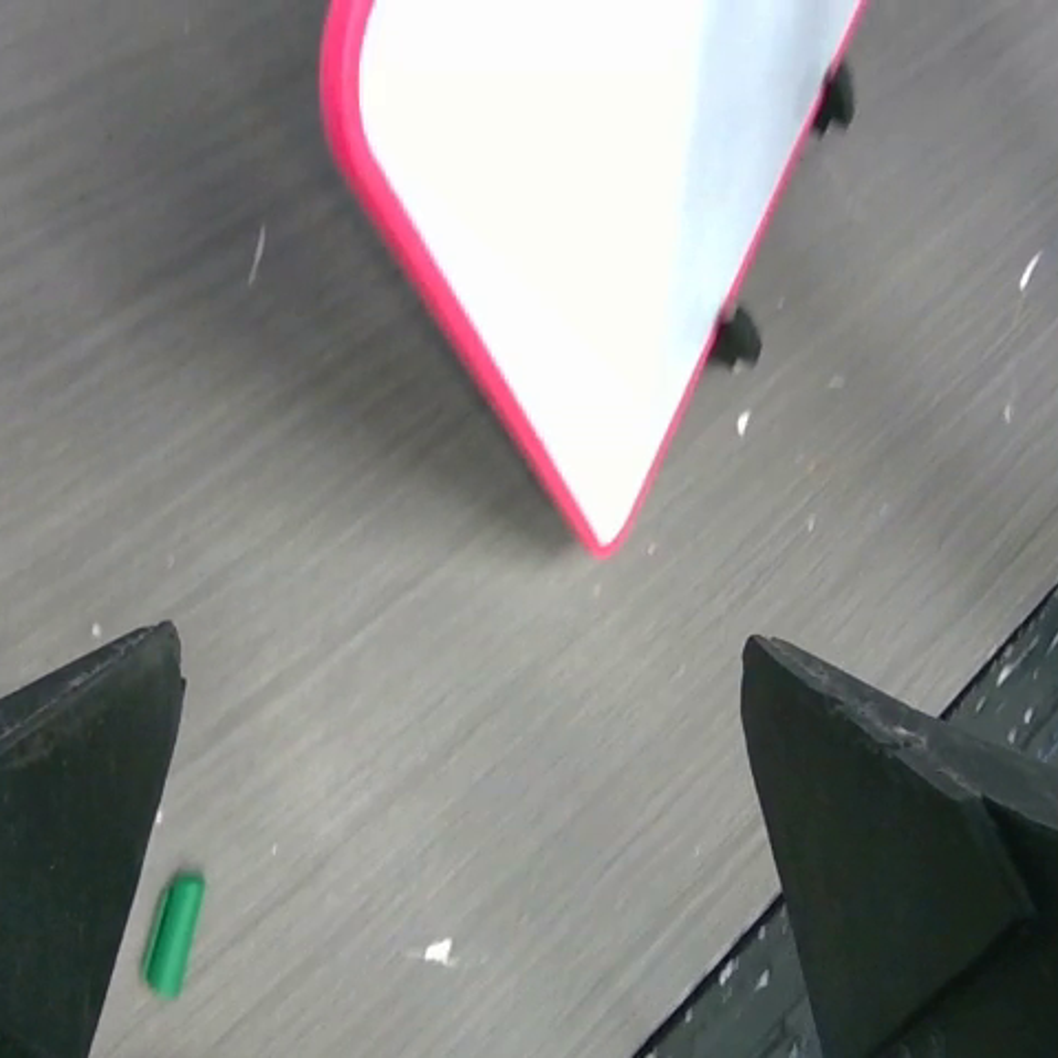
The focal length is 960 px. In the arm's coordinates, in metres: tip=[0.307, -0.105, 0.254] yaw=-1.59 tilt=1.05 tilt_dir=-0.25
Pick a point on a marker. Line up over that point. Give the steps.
Marker: at (166, 964)
Spot straight below the gripper: (245, 657)
Offset right in the image: about -0.026 m
Offset up in the image: about -0.111 m
Image right, in the arm's axes = (cos(yaw), sin(yaw)) = (cos(-1.59), sin(-1.59)) = (-0.019, -1.000)
Image up, in the arm's axes = (-sin(yaw), cos(yaw)) = (1.000, -0.019)
Move = offset right * image right + offset up * image up = -0.026 * (-0.019, -1.000) + (-0.111) * (1.000, -0.019) = (-0.111, 0.028) m
Target = tip + move = (0.307, -0.105) + (-0.111, 0.028) = (0.196, -0.077) m
Length of the move = sqrt((-0.111)^2 + 0.028^2) = 0.114 m
Already lined up (within 0.02 m)? 0.114 >= 0.02, so no
